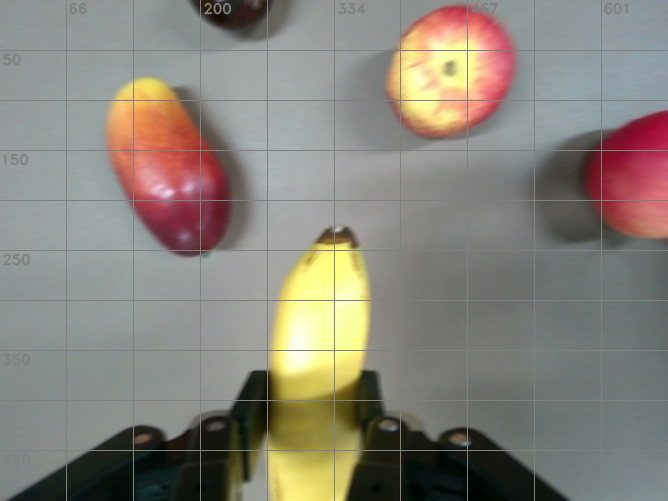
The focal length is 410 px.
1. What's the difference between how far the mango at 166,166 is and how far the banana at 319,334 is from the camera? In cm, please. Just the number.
10.6
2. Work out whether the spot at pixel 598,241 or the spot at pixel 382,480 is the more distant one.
spot at pixel 598,241
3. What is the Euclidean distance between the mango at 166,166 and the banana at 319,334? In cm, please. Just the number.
17.0
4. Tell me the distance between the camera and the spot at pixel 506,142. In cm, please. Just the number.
29.1
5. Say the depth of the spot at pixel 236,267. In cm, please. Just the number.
32.0
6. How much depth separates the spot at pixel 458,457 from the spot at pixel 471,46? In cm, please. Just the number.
12.0
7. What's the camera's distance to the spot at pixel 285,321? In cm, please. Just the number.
15.4
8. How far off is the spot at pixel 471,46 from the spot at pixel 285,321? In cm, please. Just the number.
18.2
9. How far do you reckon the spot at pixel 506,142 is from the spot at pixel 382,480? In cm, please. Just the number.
26.7
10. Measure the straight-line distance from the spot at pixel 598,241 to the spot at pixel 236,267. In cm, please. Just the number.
27.6
